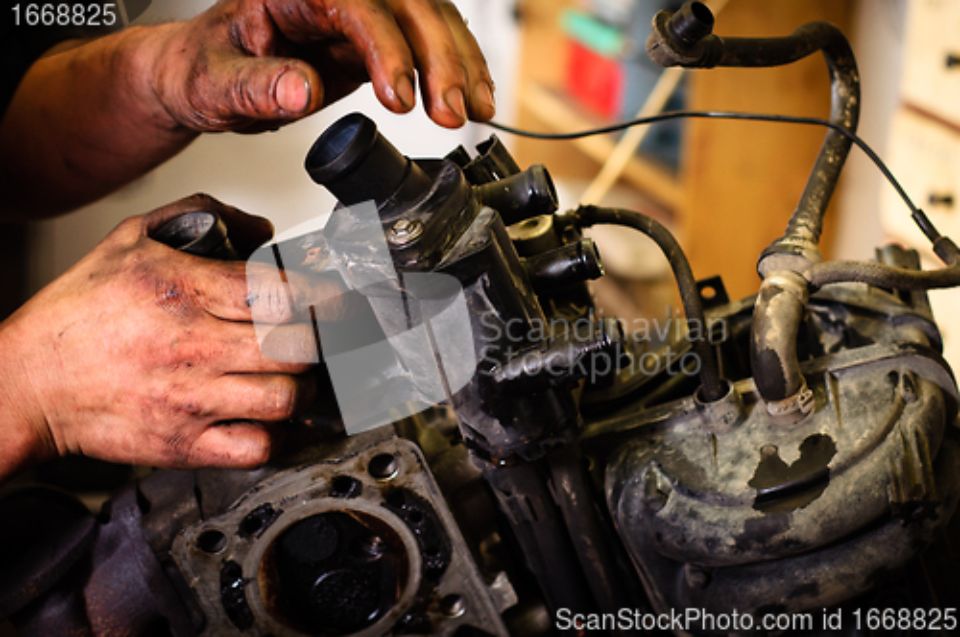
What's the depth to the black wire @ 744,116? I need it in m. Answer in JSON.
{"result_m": 0.560}
